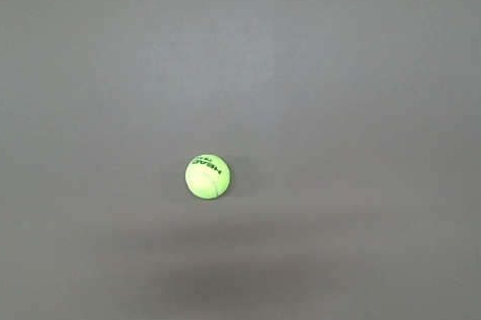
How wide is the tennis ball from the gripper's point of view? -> Approximately 6 cm
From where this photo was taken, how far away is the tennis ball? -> Approximately 57 cm
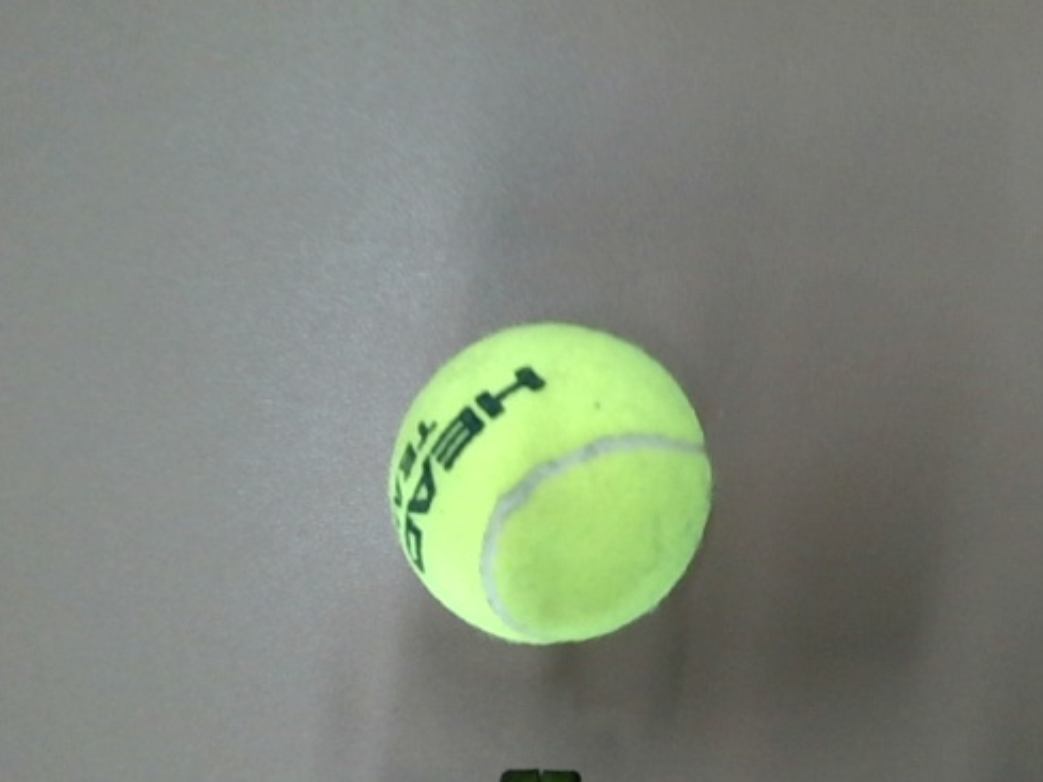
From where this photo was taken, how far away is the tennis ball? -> Approximately 15 cm
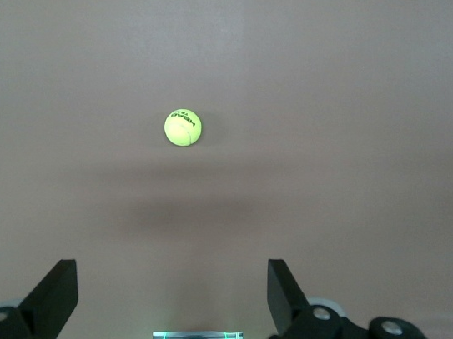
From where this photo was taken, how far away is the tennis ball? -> Approximately 56 cm
